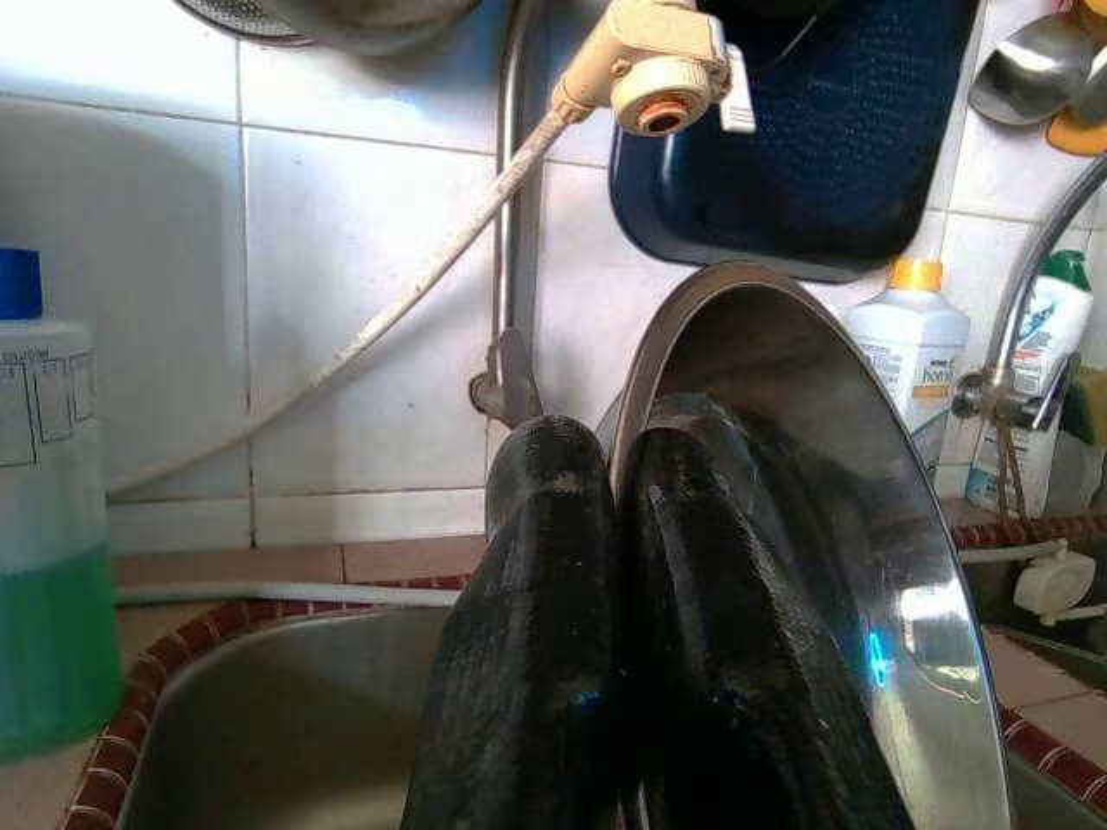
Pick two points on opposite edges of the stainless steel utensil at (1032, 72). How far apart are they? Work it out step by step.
Physical size ≈ 7.8 cm
Endpoints: (997, 49), (1073, 100)
Size in the image = √((1073 - 997)² + (100 - 49)²) = 92 px
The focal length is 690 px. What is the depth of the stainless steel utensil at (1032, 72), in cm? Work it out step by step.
Distance from the camera = focal length × physical size / size in the image = 690 × 7.8 / 92 = 58.5 cm
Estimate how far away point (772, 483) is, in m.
0.21
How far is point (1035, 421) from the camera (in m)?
0.60
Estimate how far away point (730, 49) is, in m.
0.31
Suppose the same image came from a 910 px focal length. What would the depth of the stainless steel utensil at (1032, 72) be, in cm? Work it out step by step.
Distance from the camera = focal length × physical size / size in the image = 910 × 7.8 / 92 = 77.2 cm
